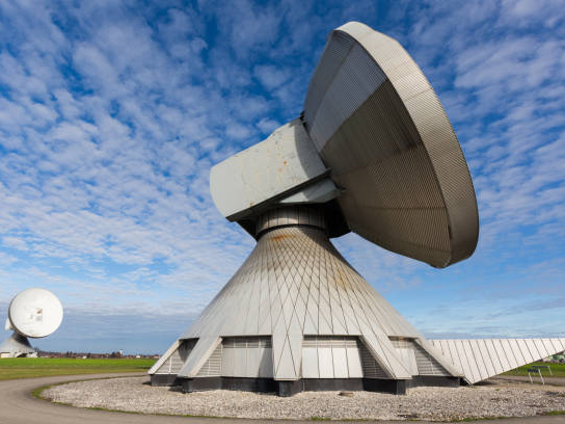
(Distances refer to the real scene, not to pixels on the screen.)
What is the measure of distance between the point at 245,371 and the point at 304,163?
13.2 meters

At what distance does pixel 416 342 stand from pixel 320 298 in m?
6.26

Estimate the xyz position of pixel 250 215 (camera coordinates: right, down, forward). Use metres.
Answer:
(-2.34, 0.26, 26.00)

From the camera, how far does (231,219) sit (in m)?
25.4

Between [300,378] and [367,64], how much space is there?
14471mm

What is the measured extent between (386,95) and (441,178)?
13.7ft

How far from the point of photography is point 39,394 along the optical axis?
1779cm

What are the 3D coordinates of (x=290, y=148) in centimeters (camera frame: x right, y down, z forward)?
(57, -444, 2396)

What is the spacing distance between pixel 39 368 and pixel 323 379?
39842mm

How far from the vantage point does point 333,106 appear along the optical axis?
18.3m

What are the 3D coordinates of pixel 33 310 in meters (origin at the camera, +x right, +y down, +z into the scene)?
(-44.00, 17.37, 62.86)

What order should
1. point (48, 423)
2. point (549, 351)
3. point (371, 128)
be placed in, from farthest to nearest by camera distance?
point (549, 351), point (371, 128), point (48, 423)

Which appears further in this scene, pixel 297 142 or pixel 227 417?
pixel 297 142

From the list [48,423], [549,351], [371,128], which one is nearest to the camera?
[48,423]

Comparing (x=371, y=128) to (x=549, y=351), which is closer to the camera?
(x=371, y=128)

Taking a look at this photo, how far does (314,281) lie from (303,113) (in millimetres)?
11261

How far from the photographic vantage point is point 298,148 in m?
23.7

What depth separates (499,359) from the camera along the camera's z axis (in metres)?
20.6

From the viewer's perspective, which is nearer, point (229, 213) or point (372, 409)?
point (372, 409)

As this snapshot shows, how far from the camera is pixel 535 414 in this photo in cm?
1123

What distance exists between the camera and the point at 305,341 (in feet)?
56.5

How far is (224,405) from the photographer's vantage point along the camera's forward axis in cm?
1354

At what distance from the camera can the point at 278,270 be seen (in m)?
21.8
